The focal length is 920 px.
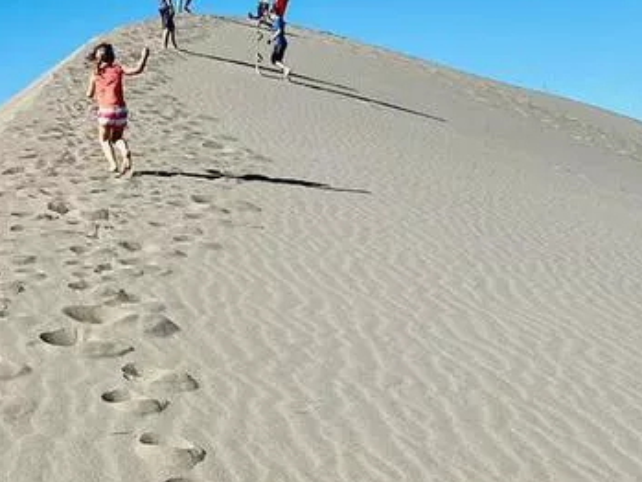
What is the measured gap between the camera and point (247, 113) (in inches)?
720

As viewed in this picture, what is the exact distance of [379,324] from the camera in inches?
279

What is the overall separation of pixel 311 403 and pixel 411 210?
683 centimetres

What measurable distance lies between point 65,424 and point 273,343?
6.42 ft

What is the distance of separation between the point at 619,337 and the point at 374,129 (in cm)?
1194

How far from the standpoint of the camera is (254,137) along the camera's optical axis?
15993 mm

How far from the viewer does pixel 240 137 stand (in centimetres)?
1575

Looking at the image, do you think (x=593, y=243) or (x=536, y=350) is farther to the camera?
(x=593, y=243)

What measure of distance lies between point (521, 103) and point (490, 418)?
2608 centimetres

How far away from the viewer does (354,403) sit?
543 cm

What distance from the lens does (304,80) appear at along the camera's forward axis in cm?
2397

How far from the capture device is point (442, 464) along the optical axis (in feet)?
15.7

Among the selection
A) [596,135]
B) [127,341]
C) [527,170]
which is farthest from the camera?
[596,135]

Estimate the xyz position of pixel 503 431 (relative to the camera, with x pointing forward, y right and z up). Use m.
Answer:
(5.32, 0.98, -1.02)

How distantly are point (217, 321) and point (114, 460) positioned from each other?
7.73ft

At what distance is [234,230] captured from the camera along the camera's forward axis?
952 cm

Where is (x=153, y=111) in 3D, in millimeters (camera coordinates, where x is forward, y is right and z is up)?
(17023, -3167, 2447)

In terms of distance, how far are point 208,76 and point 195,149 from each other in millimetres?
7940

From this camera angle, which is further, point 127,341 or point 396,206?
point 396,206

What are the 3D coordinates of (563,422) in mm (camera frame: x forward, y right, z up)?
(5557, 1357, -1009)

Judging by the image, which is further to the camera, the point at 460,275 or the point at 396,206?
the point at 396,206

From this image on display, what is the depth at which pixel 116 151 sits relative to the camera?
12.0m

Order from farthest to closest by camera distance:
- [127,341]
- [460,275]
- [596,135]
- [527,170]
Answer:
[596,135] > [527,170] > [460,275] > [127,341]
